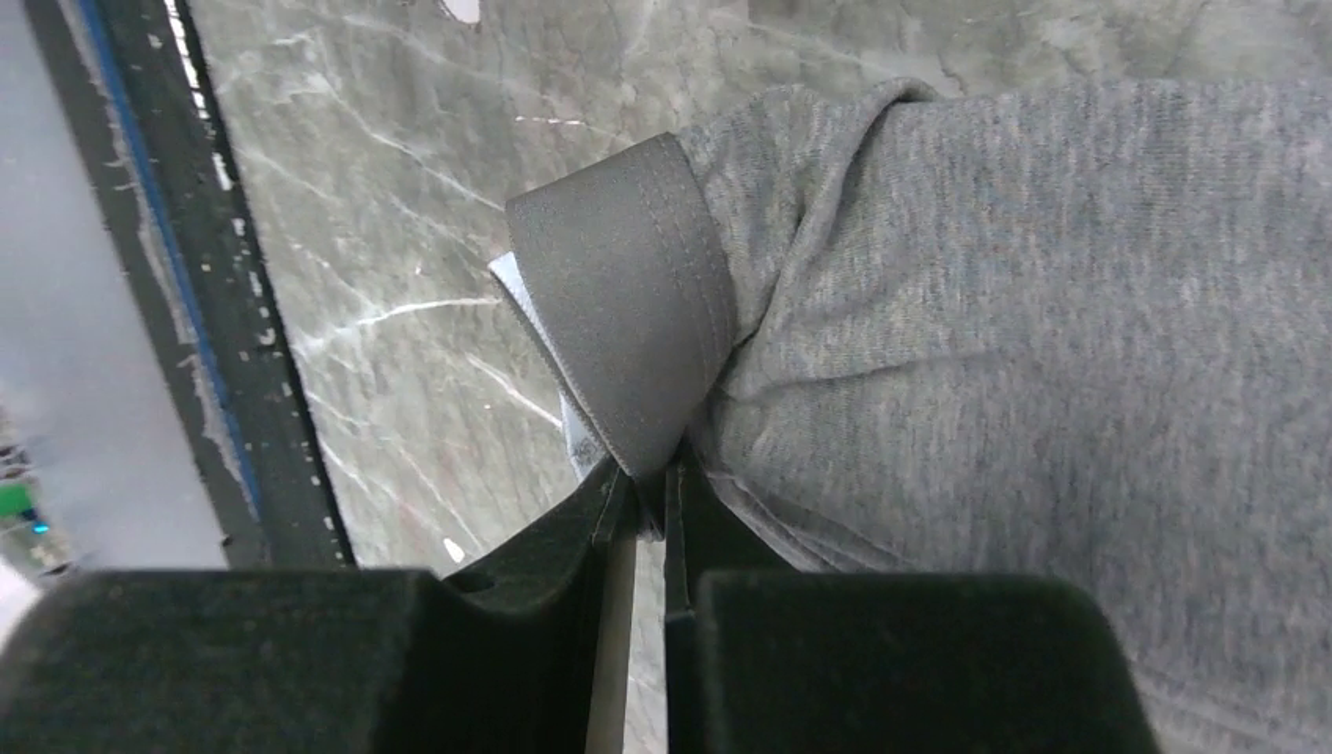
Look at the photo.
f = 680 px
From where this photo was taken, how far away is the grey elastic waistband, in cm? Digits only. 11.2
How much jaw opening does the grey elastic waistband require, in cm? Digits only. 3.3
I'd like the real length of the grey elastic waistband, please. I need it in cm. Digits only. 4.8
